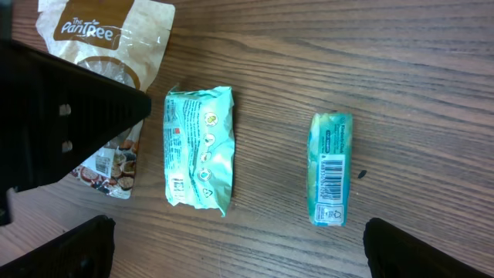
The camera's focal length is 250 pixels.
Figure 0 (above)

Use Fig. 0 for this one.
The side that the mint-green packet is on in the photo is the right.
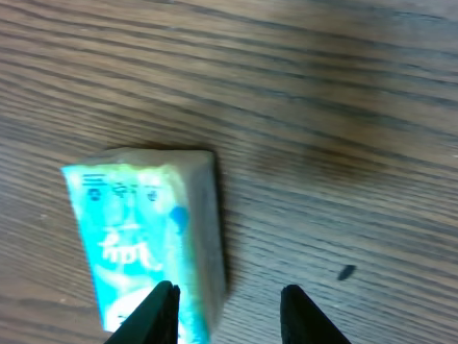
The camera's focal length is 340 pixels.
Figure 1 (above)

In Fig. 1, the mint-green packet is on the left.
